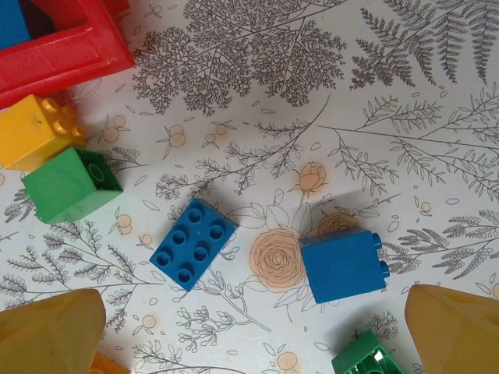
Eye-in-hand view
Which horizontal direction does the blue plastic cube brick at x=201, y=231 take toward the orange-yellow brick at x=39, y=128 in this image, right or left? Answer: left
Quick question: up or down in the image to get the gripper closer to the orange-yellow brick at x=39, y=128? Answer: up
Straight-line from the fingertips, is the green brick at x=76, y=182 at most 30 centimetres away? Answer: yes
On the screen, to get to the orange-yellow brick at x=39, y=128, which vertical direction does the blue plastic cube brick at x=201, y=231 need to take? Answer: up
